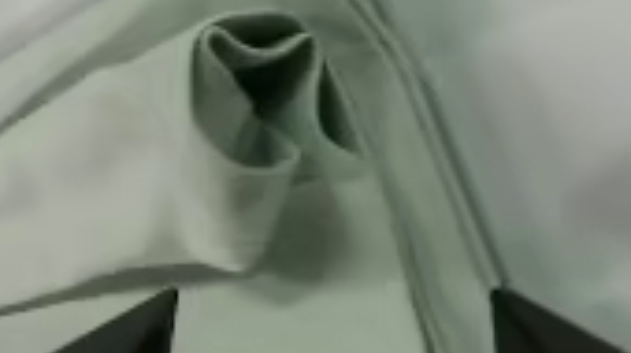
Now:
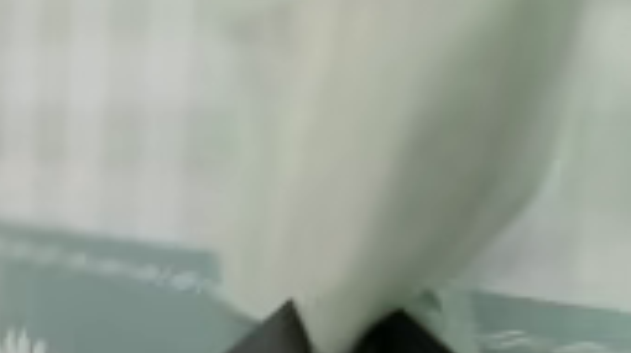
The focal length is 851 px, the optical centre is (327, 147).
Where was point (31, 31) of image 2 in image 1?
out of view
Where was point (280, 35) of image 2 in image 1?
out of view
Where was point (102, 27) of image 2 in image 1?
out of view
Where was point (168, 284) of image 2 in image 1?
out of view
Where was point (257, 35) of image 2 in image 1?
out of view
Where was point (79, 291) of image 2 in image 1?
out of view
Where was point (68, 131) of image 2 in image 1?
out of view
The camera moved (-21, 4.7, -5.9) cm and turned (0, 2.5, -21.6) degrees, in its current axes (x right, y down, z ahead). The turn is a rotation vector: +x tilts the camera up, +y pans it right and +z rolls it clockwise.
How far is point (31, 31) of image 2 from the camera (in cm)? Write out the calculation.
Match in image 1: out of view, so can't triangulate
Depth ~ 59.2 cm
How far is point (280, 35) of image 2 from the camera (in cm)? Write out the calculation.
Match in image 1: out of view, so can't triangulate
Depth ~ 43.6 cm
